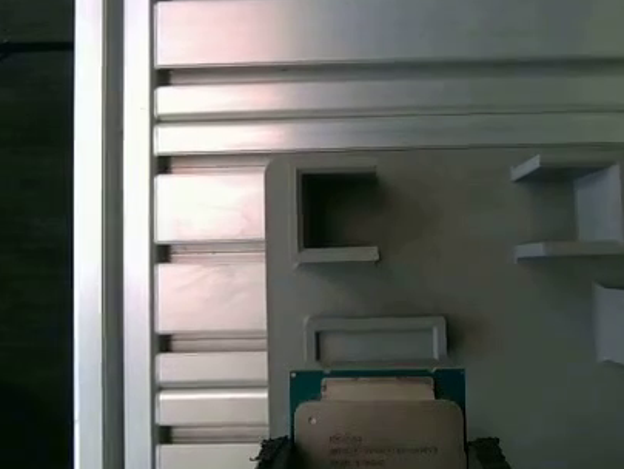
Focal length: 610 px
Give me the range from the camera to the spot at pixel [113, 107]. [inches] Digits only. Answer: 11.1
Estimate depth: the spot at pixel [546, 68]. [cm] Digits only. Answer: 26.9
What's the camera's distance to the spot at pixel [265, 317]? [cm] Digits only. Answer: 27.3
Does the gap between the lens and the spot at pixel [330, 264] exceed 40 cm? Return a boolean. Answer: false
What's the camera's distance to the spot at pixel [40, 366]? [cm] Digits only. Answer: 113.0
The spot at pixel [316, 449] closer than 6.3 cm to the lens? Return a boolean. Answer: false
